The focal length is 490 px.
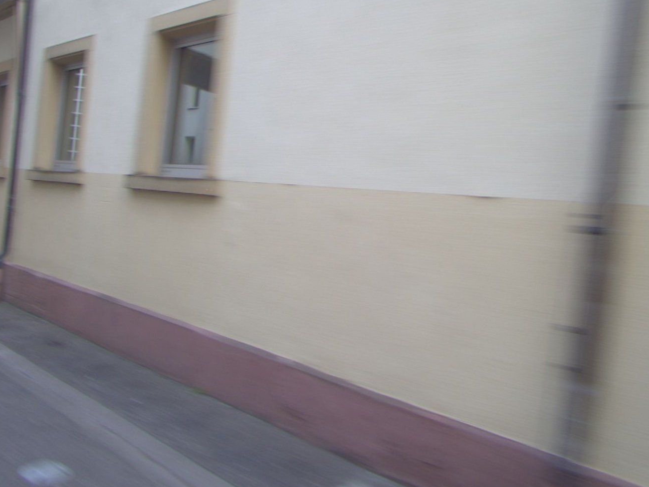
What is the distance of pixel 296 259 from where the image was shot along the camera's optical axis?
384 centimetres

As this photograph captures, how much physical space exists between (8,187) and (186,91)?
385cm

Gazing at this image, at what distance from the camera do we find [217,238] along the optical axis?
447 cm

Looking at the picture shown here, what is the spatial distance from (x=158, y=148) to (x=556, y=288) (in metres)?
4.31

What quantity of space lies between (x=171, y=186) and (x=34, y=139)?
3510 millimetres

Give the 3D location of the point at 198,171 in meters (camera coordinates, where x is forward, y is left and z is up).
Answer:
(4.97, 1.24, 0.69)

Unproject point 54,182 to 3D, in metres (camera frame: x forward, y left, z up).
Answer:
(6.66, 3.48, 0.75)

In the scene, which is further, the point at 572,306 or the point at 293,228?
the point at 293,228

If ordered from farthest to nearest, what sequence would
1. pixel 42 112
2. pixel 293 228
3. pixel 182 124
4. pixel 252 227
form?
pixel 42 112, pixel 182 124, pixel 252 227, pixel 293 228

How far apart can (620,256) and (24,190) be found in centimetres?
763

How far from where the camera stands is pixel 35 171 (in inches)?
270

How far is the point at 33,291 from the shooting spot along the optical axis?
6875 millimetres

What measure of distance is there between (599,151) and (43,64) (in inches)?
283

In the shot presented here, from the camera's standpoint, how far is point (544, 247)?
263 centimetres

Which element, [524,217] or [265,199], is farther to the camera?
[265,199]

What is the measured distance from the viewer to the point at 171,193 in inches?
195

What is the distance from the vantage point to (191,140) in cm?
581

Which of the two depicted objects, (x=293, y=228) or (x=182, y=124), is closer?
(x=293, y=228)

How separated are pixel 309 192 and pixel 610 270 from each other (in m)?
2.18

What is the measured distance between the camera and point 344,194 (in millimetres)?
3560

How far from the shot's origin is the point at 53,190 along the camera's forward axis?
668cm

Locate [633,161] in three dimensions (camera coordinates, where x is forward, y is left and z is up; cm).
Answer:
(236, -156, 40)

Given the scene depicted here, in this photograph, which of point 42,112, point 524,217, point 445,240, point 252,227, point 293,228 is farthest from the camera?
point 42,112
